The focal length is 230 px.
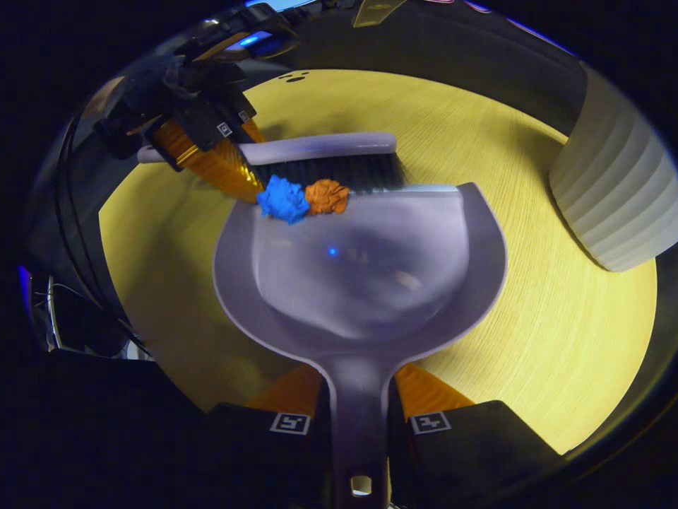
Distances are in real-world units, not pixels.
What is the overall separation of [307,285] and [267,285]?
3.3 cm

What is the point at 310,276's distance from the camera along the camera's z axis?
0.545 ft

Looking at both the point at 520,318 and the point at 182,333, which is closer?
the point at 520,318

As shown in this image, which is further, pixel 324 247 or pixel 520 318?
pixel 324 247

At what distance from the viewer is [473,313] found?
0.349ft

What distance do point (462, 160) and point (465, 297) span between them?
0.493 feet

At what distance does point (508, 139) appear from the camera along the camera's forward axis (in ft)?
0.623

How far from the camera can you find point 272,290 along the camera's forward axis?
166mm

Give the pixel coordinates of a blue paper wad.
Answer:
(282, 199)

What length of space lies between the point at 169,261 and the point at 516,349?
31.3 cm

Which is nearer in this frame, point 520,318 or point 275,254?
point 520,318

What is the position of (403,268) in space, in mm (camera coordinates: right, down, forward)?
(45, 11, 154)

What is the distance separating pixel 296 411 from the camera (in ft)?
0.236

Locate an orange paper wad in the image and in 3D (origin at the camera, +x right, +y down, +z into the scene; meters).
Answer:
(326, 196), at (-0.010, -0.050, 0.167)

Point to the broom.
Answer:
(320, 152)

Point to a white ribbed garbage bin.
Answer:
(617,191)

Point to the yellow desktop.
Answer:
(575, 318)

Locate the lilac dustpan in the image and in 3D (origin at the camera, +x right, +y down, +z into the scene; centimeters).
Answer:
(363, 276), at (1.7, 1.7, 15.8)

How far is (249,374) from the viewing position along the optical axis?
0.135m

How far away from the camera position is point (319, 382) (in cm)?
10.0

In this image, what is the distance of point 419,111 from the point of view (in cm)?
22.7

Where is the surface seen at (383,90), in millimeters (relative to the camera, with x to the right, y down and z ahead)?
(65, -303, 270)

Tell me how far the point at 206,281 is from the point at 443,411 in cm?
19.6
